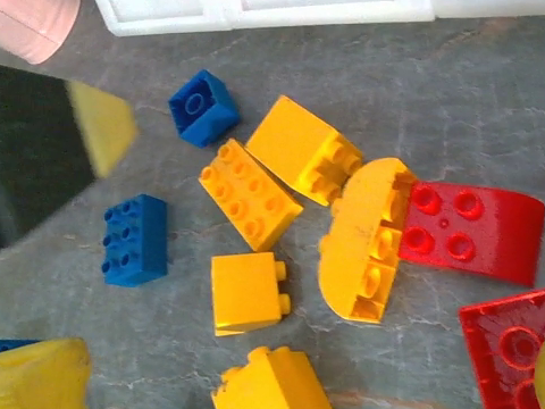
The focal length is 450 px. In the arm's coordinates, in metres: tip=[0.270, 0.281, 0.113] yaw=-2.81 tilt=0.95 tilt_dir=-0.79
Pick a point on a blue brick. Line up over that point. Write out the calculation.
Blue brick: at (202, 108)
Where the gripper would land: (444, 361)
Offset right in the picture ~ -0.117 m
Offset up in the picture ~ 0.137 m
Picture right, in the arm's axes = (cos(yaw), sin(yaw)) = (cos(-2.81), sin(-2.81)) = (-0.946, -0.326)
Picture up, in the arm's axes = (-sin(yaw), cos(yaw)) = (0.326, -0.946)
Move = offset right * picture right + offset up * picture up = -0.117 * (-0.946, -0.326) + 0.137 * (0.326, -0.946) = (0.155, -0.091) m
Target = tip + move = (0.270, 0.281) + (0.155, -0.091) = (0.425, 0.190) m
Length of the move = sqrt(0.155**2 + (-0.091)**2) = 0.180 m
Lined up before the move (within 0.02 m)? 0.180 >= 0.02, so no
